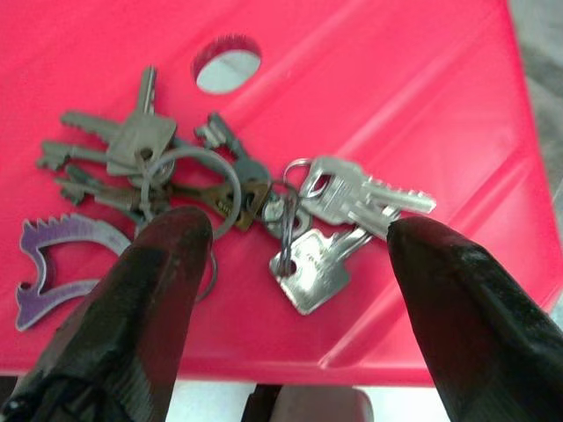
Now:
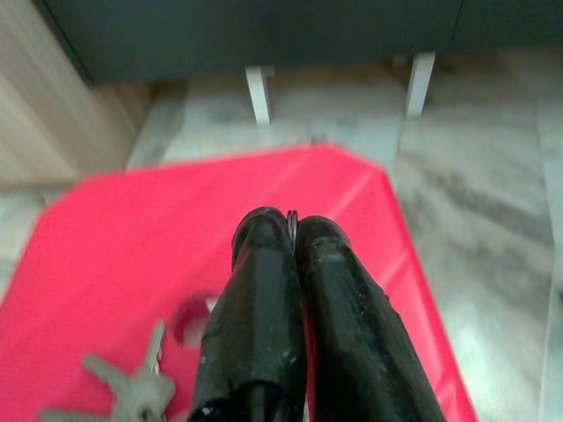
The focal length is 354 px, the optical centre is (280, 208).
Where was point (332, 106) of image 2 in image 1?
out of view
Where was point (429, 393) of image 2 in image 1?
on the gripper
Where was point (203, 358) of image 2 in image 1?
on the gripper
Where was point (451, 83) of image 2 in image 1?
out of view
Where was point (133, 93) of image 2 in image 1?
out of view
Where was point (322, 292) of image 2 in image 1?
on the gripper
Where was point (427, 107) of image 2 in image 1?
out of view
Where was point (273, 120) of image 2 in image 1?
out of view
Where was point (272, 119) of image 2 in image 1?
out of view
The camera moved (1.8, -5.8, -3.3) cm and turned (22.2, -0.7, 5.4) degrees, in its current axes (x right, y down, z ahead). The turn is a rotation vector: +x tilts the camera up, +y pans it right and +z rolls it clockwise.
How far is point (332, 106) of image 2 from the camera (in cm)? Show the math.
Same point in image 1: out of view, so can't triangulate
Depth by eye ~ 98.1 cm
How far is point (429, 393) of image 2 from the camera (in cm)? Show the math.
Same point in image 1: it moves with the camera, so can't triangulate
Depth by eye ~ 5.5 cm
